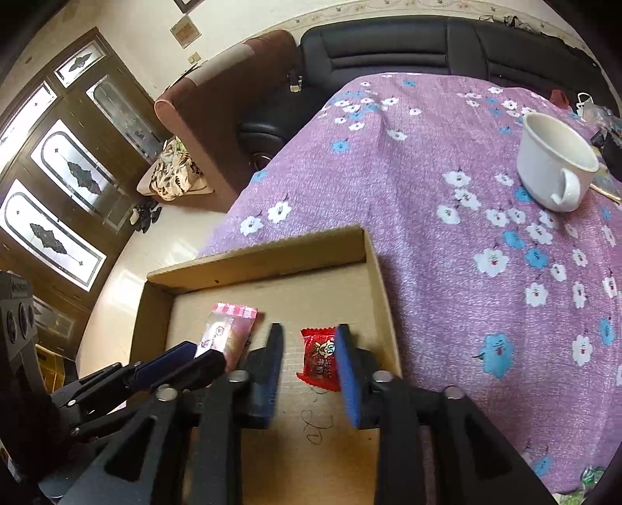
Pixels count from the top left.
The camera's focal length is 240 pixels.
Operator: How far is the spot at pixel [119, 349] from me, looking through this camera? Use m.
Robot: 1.518 m
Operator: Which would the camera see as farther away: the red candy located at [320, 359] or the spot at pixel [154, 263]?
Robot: The spot at pixel [154, 263]
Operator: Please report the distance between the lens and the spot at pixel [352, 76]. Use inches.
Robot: 36.4 in
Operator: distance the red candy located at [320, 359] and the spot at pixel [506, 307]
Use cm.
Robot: 12.9 cm
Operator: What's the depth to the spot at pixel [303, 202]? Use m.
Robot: 0.220 m
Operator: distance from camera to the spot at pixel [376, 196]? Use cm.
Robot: 19.4 cm
